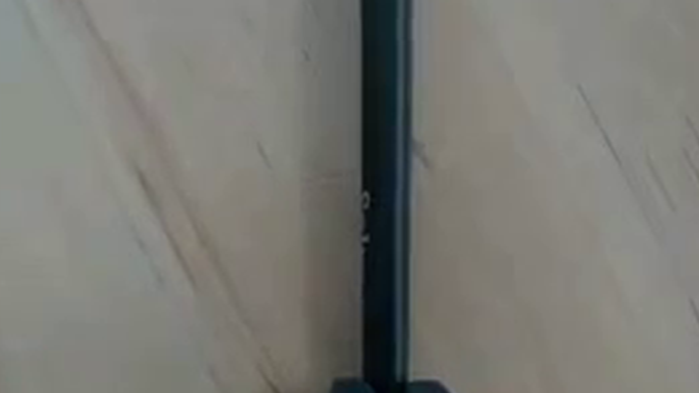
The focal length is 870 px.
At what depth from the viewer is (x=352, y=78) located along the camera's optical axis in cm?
9.5

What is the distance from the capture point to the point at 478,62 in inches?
3.83

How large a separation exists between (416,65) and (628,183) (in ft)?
0.088

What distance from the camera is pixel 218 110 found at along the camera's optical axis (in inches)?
3.69

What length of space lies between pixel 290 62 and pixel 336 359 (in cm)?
3.2

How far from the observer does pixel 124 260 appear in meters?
0.092

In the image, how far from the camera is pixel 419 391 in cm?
9.6

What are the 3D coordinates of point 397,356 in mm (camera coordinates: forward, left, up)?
(92, -5, -17)

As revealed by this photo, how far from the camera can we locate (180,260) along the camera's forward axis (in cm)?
9.2

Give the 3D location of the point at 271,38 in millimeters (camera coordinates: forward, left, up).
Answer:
(95, 8, 17)

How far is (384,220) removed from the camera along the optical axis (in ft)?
0.304

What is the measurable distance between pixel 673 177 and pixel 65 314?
0.068 metres

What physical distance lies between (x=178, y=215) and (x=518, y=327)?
0.039m

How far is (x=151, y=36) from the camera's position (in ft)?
0.309

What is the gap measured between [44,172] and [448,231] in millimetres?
44

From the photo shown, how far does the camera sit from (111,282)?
0.092m

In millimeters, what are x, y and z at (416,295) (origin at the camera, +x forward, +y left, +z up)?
(95, -7, -11)

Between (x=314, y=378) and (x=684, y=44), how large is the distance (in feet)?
0.181
